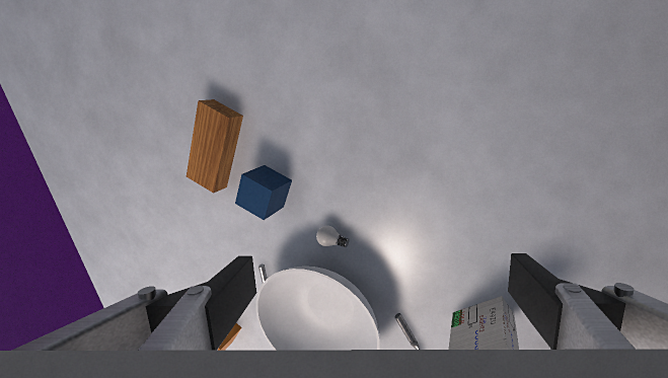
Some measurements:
Say whether the block at pixel x=263, y=192 sits closer to the lens than the bowl at pixel x=315, y=311 does. -> yes
Work out which of pixel x=457, y=60 and pixel x=432, y=190 is closer to the camera. Reply in plain English. -> Pixel x=457, y=60, I think.
how about pixel x=91, y=70, is it farther than 300 millimeters from the camera -> yes
